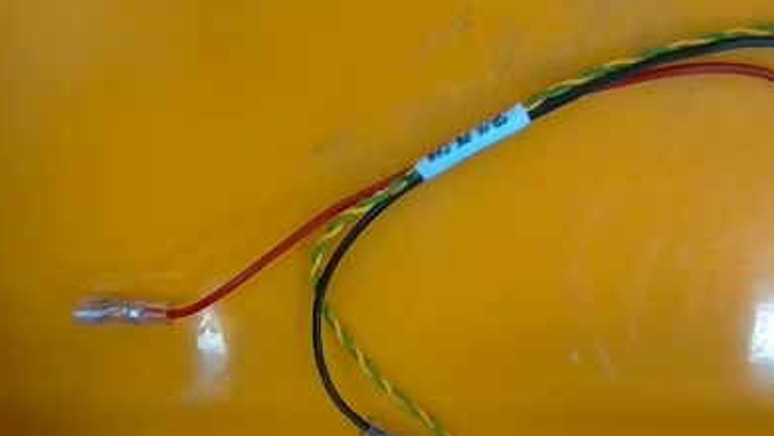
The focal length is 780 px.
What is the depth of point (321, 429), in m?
0.191
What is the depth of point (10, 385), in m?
0.195
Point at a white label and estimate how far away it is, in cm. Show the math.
Location: (513, 121)
Opposite edges: (418, 172), (527, 112)
Span in pixels = sqrt((527 - 418)^2 + (172 - 112)^2) = 124 px
Actual span ≈ 2.4 cm
Distance = focal length * actual span / span in pixels = 780 * 2.4 / 124 = 15.1 cm
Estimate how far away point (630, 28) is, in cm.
14.2
